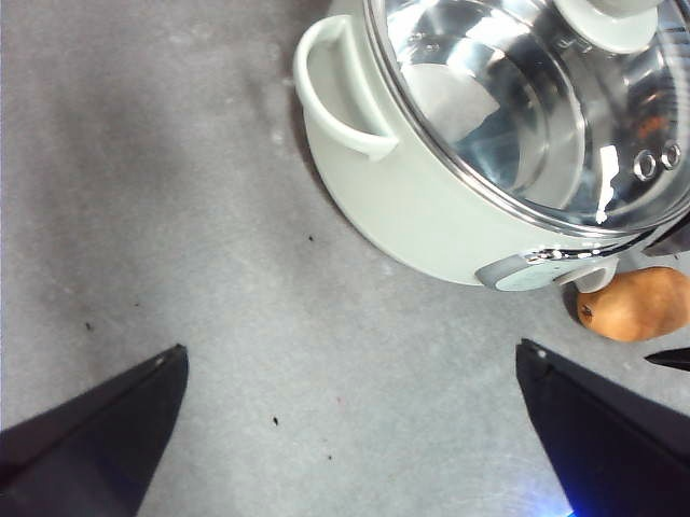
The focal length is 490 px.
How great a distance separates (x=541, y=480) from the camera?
0.360 metres

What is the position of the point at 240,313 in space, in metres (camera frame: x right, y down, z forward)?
(-0.073, 0.036, 0.320)

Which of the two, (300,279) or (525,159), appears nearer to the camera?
(300,279)

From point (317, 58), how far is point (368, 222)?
0.100 metres

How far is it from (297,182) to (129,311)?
14.1 centimetres

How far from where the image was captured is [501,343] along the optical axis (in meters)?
0.378

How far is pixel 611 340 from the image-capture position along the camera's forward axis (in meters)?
0.413

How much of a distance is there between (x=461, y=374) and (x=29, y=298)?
28.4cm

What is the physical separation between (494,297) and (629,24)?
0.680 feet

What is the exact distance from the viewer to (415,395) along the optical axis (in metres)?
0.345

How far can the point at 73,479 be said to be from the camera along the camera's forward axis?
0.086 m

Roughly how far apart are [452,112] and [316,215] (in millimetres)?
142

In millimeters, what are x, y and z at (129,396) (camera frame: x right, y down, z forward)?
(-46, 29, 102)

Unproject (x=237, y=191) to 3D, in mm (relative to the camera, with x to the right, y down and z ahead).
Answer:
(-80, -47, 339)

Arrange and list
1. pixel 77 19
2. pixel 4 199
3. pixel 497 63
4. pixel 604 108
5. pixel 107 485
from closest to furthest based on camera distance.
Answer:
pixel 107 485 → pixel 4 199 → pixel 77 19 → pixel 604 108 → pixel 497 63

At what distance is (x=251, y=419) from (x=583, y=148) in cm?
30.4

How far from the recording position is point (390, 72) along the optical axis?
23.0cm

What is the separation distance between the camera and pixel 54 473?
0.266 feet

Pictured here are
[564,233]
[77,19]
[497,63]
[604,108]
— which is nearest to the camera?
[564,233]

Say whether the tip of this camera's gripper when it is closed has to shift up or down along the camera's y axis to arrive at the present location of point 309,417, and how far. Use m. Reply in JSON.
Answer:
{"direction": "down", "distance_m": 0.076}

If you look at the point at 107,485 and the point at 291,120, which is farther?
the point at 291,120

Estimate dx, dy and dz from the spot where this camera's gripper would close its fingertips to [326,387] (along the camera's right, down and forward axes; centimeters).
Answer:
(-1.8, 5.9, 19.3)

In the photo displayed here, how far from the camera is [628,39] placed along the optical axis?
0.787ft

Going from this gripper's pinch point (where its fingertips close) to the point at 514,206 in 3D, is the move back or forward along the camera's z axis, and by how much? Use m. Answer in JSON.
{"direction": "forward", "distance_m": 0.101}

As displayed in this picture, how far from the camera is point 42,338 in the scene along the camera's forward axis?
281 millimetres

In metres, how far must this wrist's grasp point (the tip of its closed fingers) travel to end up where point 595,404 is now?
0.060

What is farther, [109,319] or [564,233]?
[109,319]
